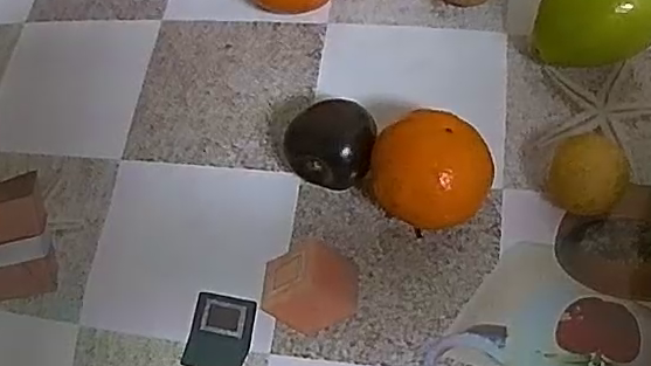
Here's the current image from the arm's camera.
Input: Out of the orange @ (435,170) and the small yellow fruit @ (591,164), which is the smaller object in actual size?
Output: small yellow fruit
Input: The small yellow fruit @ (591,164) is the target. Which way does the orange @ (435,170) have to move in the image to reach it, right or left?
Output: right
